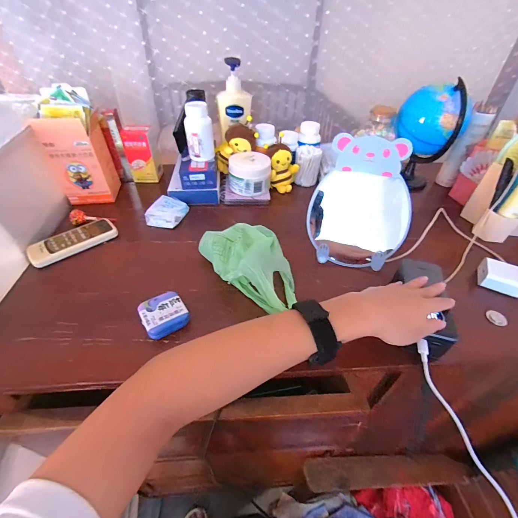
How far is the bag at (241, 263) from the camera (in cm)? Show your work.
Edges: (203, 233), (296, 302)
Actual size parallel to the image plane ≈ 17.4 cm
Apparent size = √((296 − 203)² + (302 − 233)²) = 116 px
Focal length ≈ 280 px
Distance from the camera = focal length × actual size ÷ apparent size = 280 × 17.4 ÷ 116 = 42.0 cm
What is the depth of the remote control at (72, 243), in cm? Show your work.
Edges: (28, 260), (114, 225)
Actual size parallel to the image plane ≈ 16.0 cm
Apparent size = √((114 − 28)² + (260 − 225)²) = 93 px
Distance from the camera = focal length × actual size ÷ apparent size = 280 × 16.0 ÷ 93 = 48.2 cm
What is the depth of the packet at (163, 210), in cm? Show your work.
Edges: (145, 212), (188, 212)
Actual size parallel to the image plane ≈ 8.5 cm
Apparent size = 188 − 145 = 43 px
Distance from the camera = focal length × actual size ÷ apparent size = 280 × 8.5 ÷ 43 = 55.3 cm
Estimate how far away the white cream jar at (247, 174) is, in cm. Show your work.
Edges: (251, 151), (251, 197)
Actual size parallel to the image plane ≈ 9.8 cm
Apparent size = 197 − 151 = 46 px
Distance from the camera = focal length × actual size ÷ apparent size = 280 × 9.8 ÷ 46 = 59.7 cm
